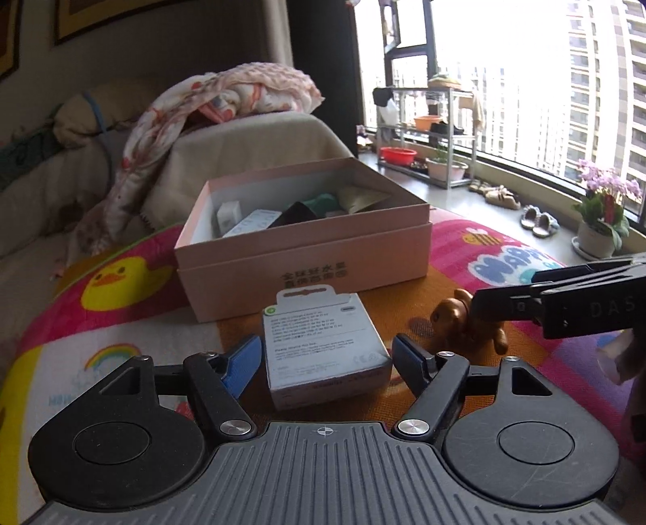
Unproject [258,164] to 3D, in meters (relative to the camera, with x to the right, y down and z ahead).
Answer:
(-0.103, -0.162, 0.453)

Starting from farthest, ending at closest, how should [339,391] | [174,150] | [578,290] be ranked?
[174,150], [339,391], [578,290]

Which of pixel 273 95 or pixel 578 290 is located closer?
pixel 578 290

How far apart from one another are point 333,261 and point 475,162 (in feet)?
7.505

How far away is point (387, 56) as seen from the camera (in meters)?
2.565

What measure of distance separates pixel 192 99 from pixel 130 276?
294 millimetres

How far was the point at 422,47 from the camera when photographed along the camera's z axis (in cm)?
208.0

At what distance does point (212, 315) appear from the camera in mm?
224

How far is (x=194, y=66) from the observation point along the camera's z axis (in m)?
0.890

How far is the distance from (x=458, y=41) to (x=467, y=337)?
2.743 metres

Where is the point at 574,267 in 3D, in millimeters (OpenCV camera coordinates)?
(188, 0, 168)

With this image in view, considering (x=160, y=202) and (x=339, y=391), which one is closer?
(x=339, y=391)

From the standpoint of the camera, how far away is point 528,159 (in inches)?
70.91

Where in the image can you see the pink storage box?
(307, 259)

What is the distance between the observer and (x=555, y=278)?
0.177 m

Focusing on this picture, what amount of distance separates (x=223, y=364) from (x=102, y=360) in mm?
173

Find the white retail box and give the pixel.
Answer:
[323,349]

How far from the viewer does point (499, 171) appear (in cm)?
185.8

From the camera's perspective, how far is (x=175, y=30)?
800 mm
